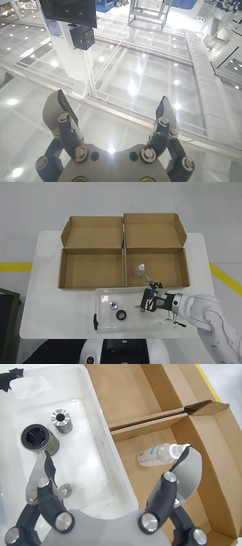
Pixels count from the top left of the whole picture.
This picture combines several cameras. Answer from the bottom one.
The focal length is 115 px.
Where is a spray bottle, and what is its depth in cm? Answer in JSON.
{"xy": [154, 455], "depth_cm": 22.3}
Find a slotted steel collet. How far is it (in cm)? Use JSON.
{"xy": [61, 421], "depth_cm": 23.6}
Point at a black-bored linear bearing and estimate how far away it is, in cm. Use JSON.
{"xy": [39, 439], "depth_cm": 24.3}
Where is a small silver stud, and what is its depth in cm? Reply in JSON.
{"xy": [65, 489], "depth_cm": 20.8}
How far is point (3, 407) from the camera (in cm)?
24.3
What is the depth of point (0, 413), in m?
0.245
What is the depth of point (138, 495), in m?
0.273
